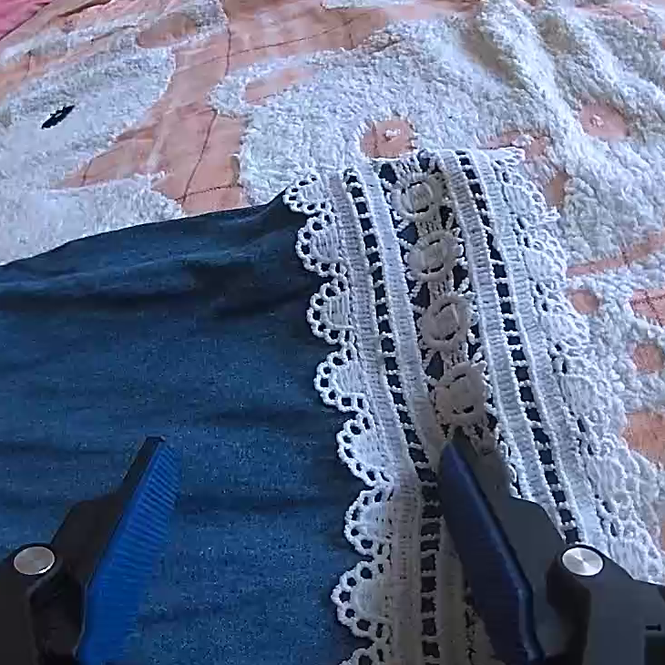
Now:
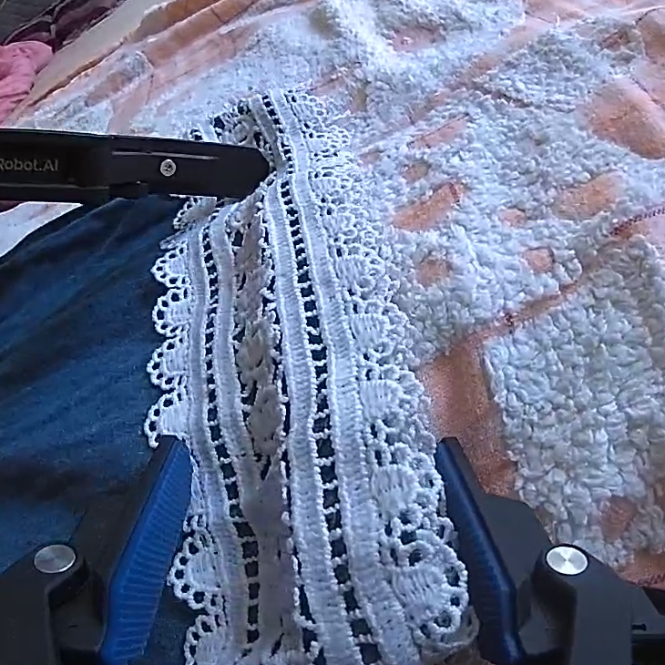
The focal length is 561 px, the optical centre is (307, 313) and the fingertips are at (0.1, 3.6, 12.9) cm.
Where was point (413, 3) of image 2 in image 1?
[604, 72]
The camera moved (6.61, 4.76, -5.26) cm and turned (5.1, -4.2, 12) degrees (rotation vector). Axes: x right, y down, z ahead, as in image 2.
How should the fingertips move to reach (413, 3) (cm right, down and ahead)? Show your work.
In image 1: (604, 72)
Lens distortion: too large to triangulate
Depth: about 25.4 cm
Right of the camera: about 5.5 cm
Down from the camera: about -16.0 cm
From the fingertips = (right, down, depth) - fingertips = (5.5, -16.0, 25.4) - (0.1, 3.6, 12.9) = (5.4, -19.6, 12.5) cm
If I closed now, would that point be between the fingertips? no
